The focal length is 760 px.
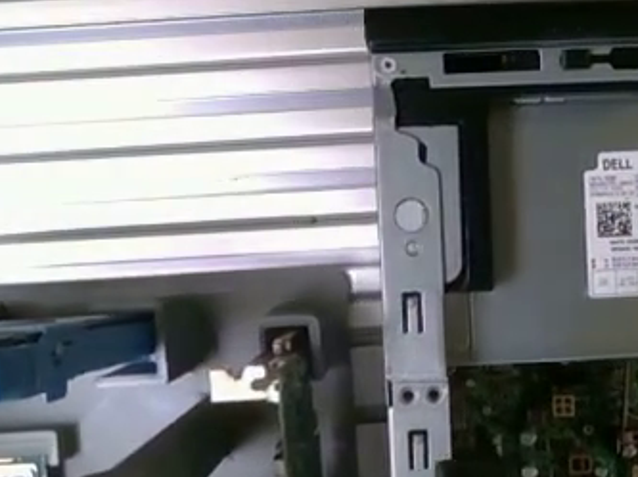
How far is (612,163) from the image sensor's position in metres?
0.215

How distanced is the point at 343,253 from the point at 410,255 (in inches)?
6.90

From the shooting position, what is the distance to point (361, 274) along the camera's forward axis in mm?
380

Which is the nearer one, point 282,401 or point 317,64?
point 282,401

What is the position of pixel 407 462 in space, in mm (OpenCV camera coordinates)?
(24, 62, 205)

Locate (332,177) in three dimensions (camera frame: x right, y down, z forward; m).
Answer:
(0.007, -0.030, 0.382)

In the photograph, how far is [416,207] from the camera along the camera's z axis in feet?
0.680

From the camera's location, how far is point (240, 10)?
0.389 metres

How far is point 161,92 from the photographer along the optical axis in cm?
39.3

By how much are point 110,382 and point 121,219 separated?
0.081 metres

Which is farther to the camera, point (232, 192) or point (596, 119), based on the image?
point (232, 192)

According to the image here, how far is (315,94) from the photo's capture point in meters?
0.384

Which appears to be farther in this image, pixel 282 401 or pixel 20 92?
pixel 20 92

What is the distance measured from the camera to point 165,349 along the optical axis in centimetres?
34.9

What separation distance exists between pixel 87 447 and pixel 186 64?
197mm

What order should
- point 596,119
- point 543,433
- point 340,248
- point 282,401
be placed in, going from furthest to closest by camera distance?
1. point 340,248
2. point 543,433
3. point 282,401
4. point 596,119

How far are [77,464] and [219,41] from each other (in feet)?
0.728

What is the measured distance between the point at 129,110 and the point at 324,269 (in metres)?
0.125

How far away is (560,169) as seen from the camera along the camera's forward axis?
216mm

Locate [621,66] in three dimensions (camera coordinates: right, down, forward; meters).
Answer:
(0.084, -0.048, 0.205)

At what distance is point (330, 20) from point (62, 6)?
133 mm

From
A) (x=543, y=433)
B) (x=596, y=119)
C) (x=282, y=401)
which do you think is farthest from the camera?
(x=543, y=433)

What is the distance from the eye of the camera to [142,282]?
391 millimetres
